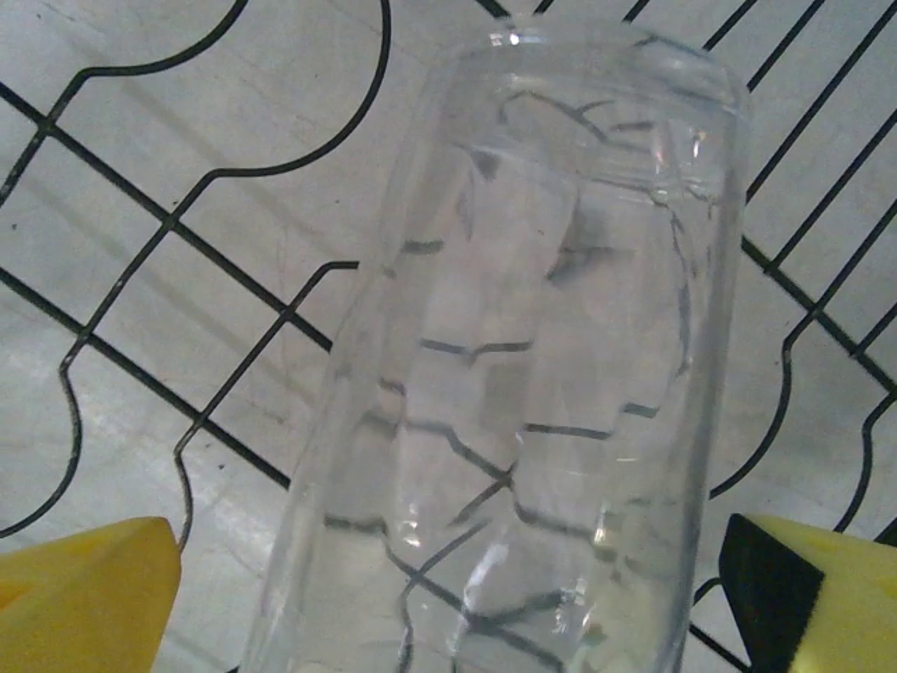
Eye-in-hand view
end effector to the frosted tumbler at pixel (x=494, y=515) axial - 2.2 inches
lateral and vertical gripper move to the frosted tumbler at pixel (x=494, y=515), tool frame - 0.5 inches to the right; 1.8 inches down
